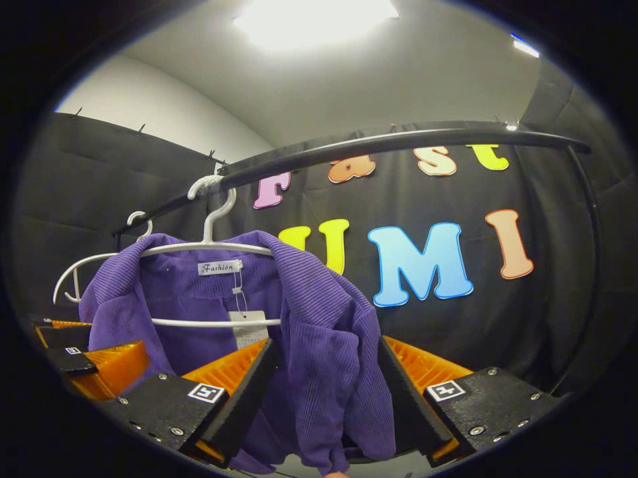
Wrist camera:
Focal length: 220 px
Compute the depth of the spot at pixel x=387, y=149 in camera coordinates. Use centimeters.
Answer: Around 16.0cm
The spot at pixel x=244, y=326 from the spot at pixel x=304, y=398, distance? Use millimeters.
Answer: Around 129mm
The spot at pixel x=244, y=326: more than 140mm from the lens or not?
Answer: Yes
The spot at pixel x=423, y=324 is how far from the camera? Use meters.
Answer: Around 0.567m
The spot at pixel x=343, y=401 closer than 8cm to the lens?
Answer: No
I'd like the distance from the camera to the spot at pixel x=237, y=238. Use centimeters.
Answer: Around 24.8cm
